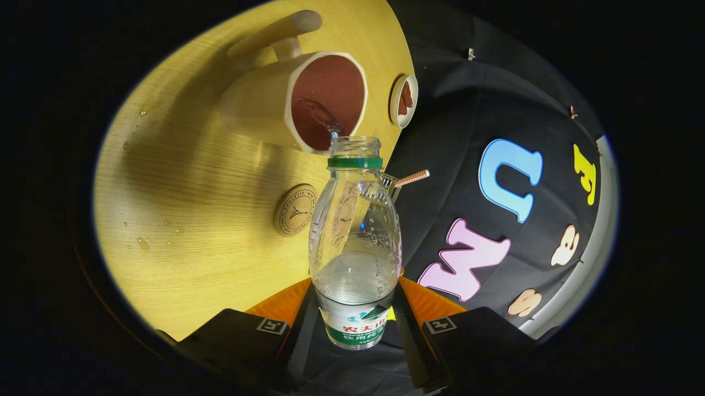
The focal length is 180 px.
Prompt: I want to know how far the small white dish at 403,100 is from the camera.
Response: About 0.439 m.

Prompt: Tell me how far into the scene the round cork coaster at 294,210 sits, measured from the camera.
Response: About 0.237 m.

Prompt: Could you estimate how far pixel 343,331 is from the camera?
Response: About 0.107 m.

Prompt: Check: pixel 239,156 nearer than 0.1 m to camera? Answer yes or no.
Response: No.

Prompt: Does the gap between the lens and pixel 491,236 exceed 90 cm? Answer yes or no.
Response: No.

